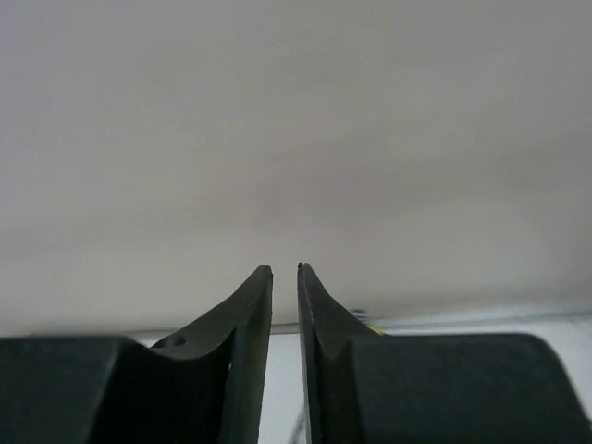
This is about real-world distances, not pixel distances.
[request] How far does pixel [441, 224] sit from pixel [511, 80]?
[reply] 19.2 cm
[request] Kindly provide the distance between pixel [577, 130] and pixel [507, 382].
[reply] 46.1 cm
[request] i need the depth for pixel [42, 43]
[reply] 36.9 cm
